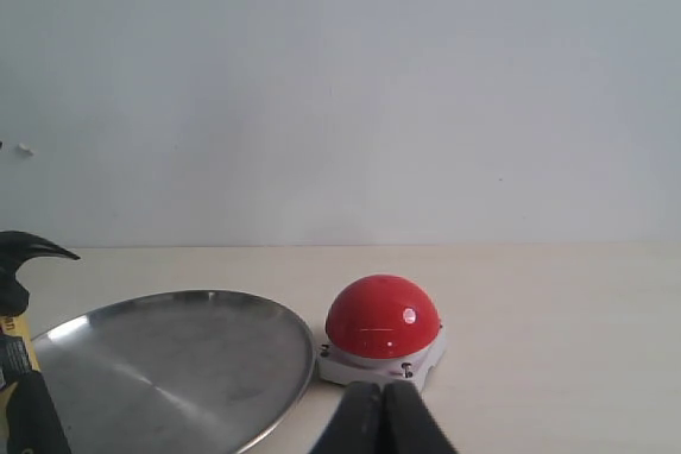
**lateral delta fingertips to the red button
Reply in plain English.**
Around 0.7 cm to the right.

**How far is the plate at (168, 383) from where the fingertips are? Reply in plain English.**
It measures 41.1 cm.

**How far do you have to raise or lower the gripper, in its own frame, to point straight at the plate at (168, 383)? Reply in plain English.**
It's 19.1 cm down in the gripper's frame.

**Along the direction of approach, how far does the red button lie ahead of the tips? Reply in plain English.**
Around 30.6 cm forward.

